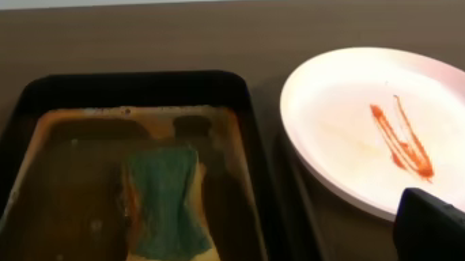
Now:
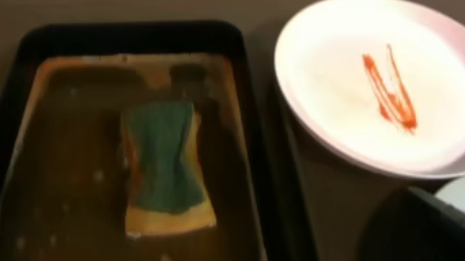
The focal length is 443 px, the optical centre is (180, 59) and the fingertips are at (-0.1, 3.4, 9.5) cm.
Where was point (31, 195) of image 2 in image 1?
[23, 247]
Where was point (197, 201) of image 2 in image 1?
[203, 249]
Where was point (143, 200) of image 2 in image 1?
[144, 247]
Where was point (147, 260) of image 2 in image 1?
out of view
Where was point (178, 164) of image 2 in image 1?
[182, 210]
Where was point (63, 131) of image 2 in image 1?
[61, 181]
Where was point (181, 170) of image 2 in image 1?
[185, 216]
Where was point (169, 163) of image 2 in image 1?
[172, 209]
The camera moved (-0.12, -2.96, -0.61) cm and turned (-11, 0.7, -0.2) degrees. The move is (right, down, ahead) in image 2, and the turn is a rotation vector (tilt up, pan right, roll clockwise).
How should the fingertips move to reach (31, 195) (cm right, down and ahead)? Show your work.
Same point in image 1: (23, 247)
Lens distortion: small
Corrected for the turn = (23, 247) rotated by (11, -0.7, 0.2) degrees = (26, 153)
Parallax in y = 153 − 195 = -42 px
Pixels from centre = 153 − 59 = 94 px
Depth = (focal length × move down − pixels from centre × move ahead) / parallax = (443 × (-2.96) − 94 × (-0.61)) / (-42) = (-1311.28 − (-57.34)) / (-42) = -1253.94 / (-42) = 29.9 cm
Right of the camera = (x − centre x) × depth / focal length = (31 − 180) × 29.9 / 443 = -10.1 cm
Down from the camera = (y − centre y) × depth / focal length = (195 − 59) × 29.9 / 443 = 9.2 cm
Offset = (right, down, depth) − fingertips = (-10.1, 9.2, 29.9) − (-0.1, 3.4, 9.5) = (-10.0, 5.8, 20.4) cm
Between the fingers? no
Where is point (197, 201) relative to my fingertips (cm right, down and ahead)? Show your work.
Same point in image 1: (203, 249)
Lens distortion: small
Corrected for the turn = (203, 249) rotated by (11, -0.7, 0.2) degrees = (196, 155)
Parallax in y = 155 − 201 = -46 px
Pixels from centre = 155 − 59 = 96 px
Depth = (focal length × move down − pixels from centre × move ahead) / parallax = (443 × (-2.96) − 96 × (-0.61)) / (-46) = (-1311.28 − (-58.56)) / (-46) = -1252.72 / (-46) = 27.2 cm
Right of the camera = (x − centre x) × depth / focal length = (197 − 180) × 27.2 / 443 = 1.0 cm
Down from the camera = (y − centre y) × depth / focal length = (201 − 59) × 27.2 / 443 = 8.7 cm
Offset = (right, down, depth) − fingertips = (1.0, 8.7, 27.2) − (-0.1, 3.4, 9.5) = (1.1, 5.3, 17.7) cm
Between the fingers? no
